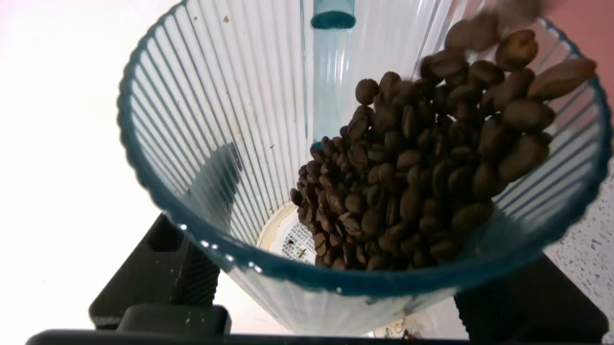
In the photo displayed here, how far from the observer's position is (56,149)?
1.058 ft

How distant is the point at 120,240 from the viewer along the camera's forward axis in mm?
342

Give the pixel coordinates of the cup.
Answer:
(240, 125)

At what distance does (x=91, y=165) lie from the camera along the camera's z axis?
32.4 centimetres
